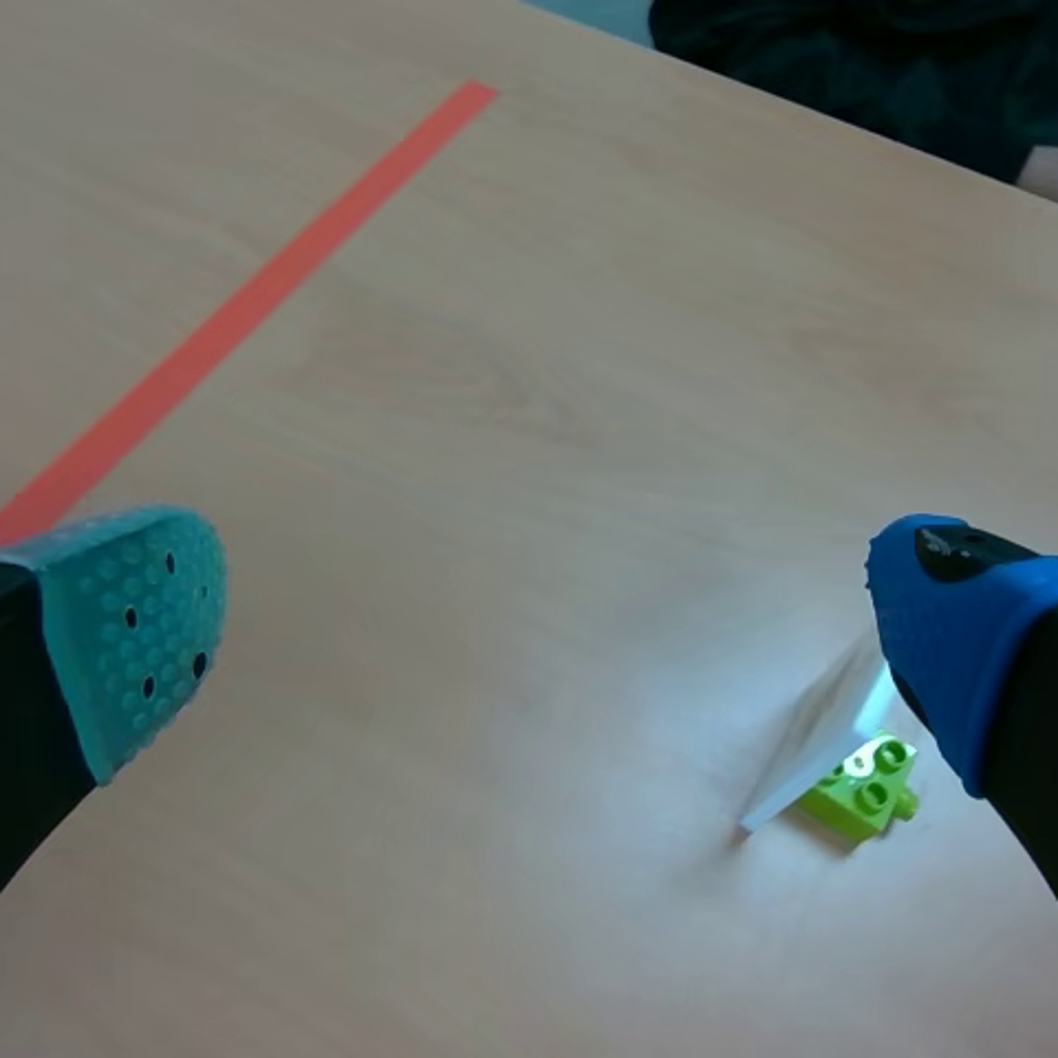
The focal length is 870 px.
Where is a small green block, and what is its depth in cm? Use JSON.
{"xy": [862, 794], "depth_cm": 27.2}
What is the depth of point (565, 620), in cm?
32.0
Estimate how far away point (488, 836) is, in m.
0.276
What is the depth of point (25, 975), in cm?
23.9
